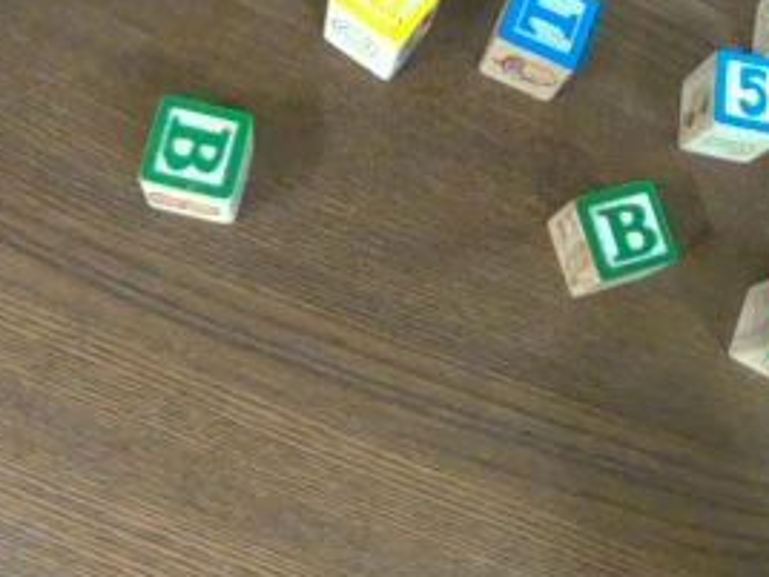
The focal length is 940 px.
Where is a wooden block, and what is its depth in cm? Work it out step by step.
Position in the image: (199, 147)
Edge pixels: (184, 215), (211, 103)
Apparent size = √((211 - 184)² + (215 - 103)²) = 115 px
Physical size ≈ 3.8 cm
Depth = focal length × physical size / apparent size = 940 × 3.8 / 115 = 31.1 cm
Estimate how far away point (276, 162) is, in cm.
33.4
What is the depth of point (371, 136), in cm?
34.3
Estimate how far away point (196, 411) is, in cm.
30.8
